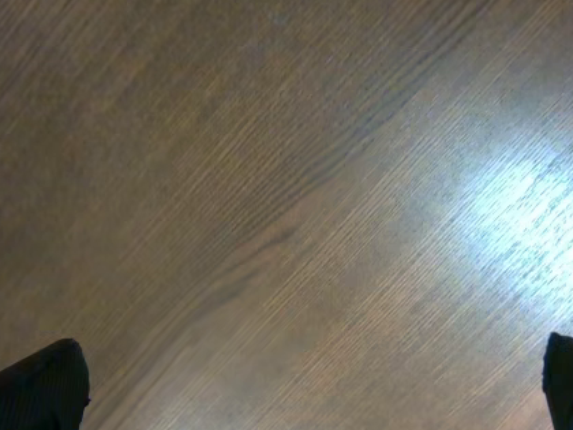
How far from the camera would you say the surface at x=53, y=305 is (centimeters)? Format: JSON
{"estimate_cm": 28.8}
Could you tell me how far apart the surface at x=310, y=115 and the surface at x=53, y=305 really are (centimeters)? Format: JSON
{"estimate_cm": 20.4}
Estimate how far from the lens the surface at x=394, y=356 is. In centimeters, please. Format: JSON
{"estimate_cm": 30.9}
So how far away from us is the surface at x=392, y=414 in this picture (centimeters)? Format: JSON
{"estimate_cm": 31.8}
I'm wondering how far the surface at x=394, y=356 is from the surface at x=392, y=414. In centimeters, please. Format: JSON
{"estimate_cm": 4.5}
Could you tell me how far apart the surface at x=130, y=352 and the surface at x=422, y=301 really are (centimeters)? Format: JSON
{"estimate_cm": 19.9}
